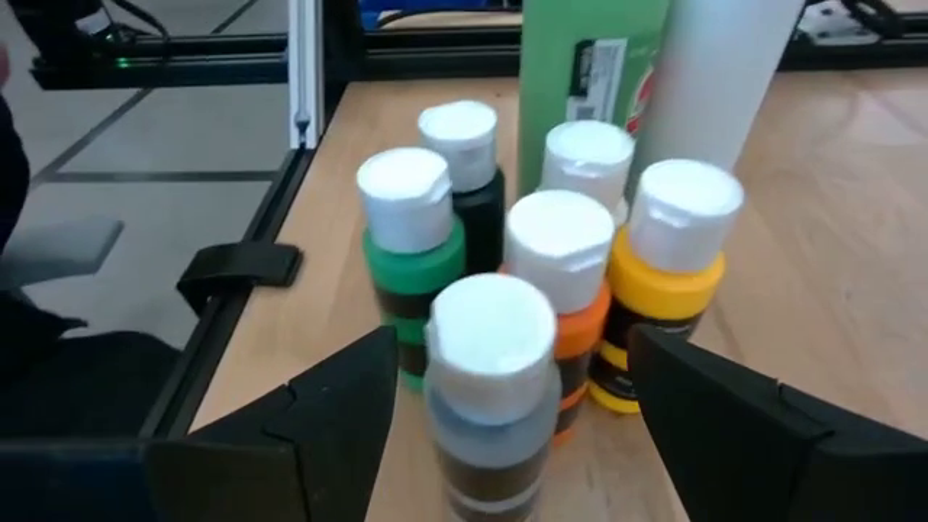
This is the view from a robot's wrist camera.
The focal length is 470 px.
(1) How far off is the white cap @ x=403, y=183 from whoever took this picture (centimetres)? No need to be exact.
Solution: 13 cm
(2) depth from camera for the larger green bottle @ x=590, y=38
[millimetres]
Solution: 152 mm
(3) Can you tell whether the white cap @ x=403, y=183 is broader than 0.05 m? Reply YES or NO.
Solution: NO
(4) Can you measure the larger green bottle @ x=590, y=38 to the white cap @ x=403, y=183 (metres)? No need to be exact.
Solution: 0.08 m
